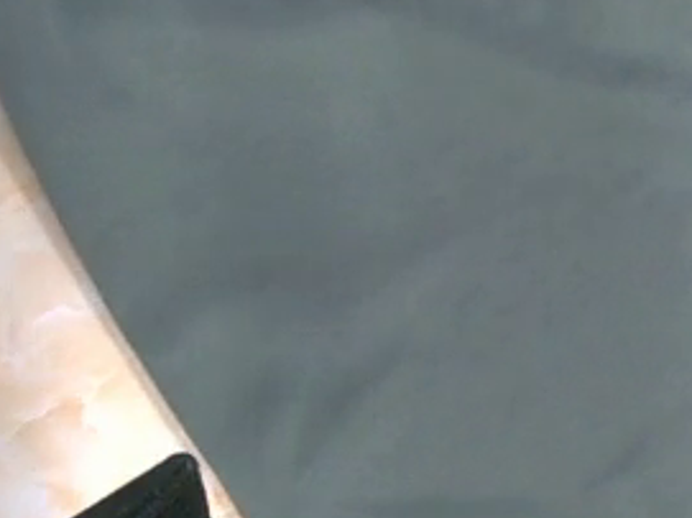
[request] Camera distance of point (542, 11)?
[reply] 13.9 inches
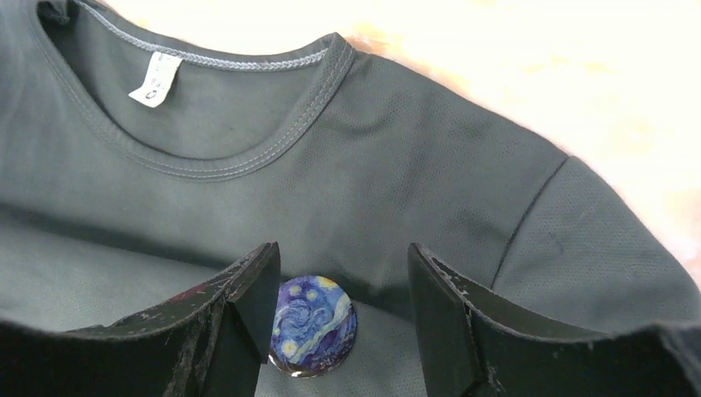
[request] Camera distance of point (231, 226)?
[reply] 7.3 inches
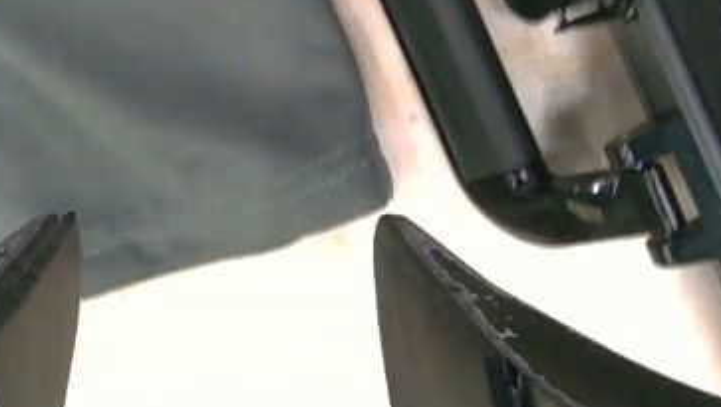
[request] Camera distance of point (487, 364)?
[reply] 3.5 inches
